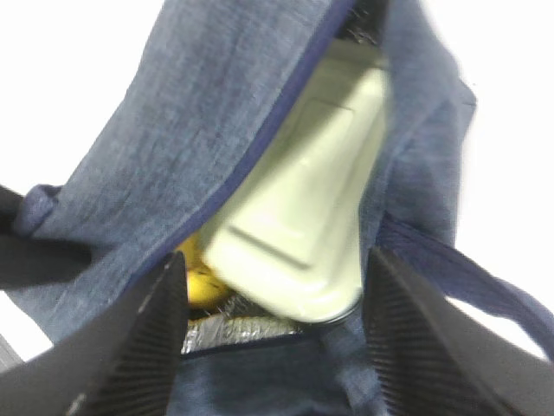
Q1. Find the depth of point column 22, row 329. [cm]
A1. It's 37.5 centimetres away.

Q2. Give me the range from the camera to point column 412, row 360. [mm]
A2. Approximately 85 millimetres.

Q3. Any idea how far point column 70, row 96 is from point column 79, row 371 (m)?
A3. About 0.351 metres, straight-line.

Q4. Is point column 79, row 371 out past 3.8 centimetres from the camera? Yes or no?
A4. yes

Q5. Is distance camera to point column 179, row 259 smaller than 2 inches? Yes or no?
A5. no

